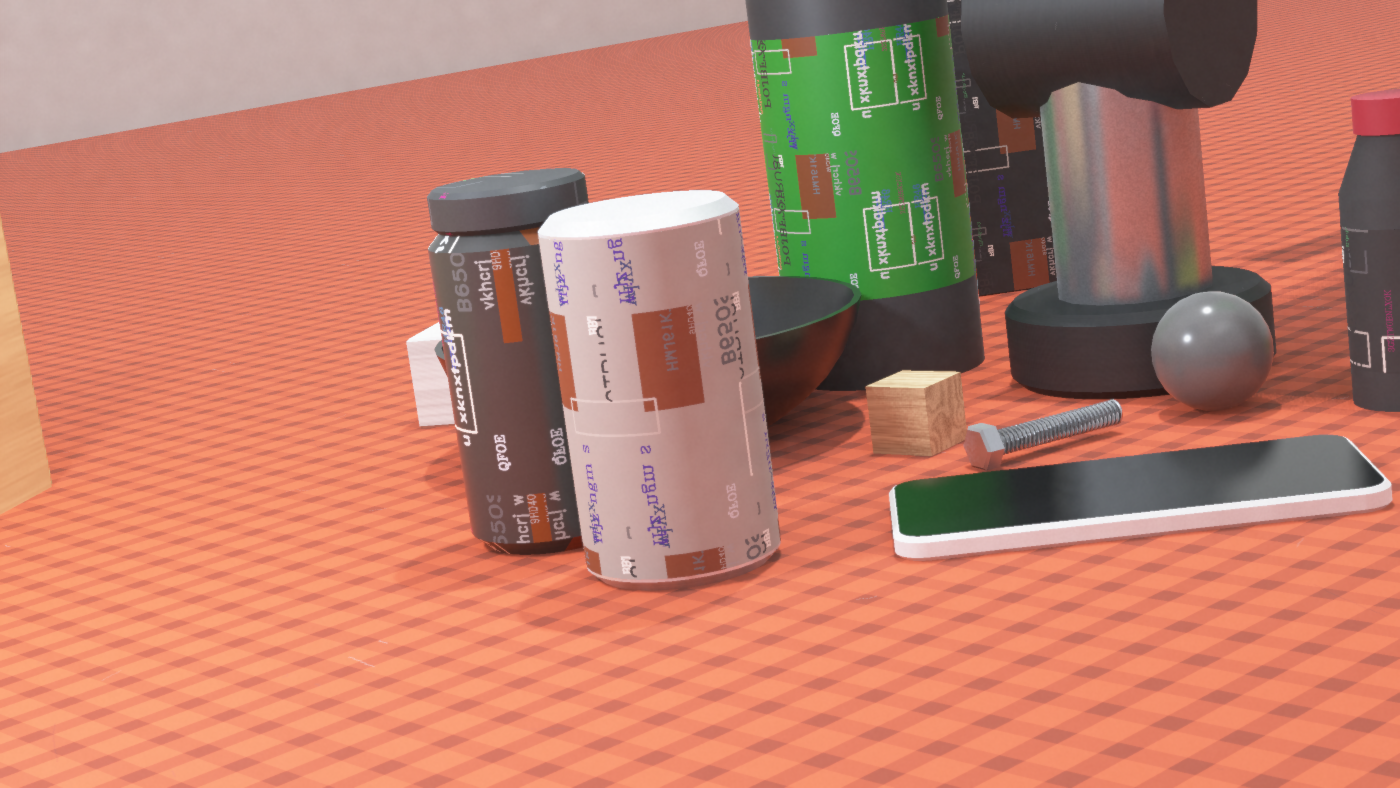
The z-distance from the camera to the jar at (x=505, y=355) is seventy-nine centimetres.
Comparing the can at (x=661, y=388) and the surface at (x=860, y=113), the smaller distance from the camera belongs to the can at (x=661, y=388).
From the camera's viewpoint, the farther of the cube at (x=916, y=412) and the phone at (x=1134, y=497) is the cube.
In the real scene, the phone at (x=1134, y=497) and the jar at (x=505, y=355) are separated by twenty-two centimetres, point to point.
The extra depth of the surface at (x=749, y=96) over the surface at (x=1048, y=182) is one hundred sixty-nine centimetres.
